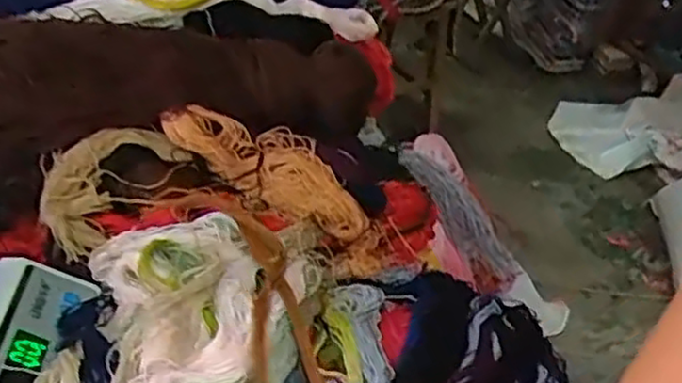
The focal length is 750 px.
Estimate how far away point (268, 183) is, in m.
0.70
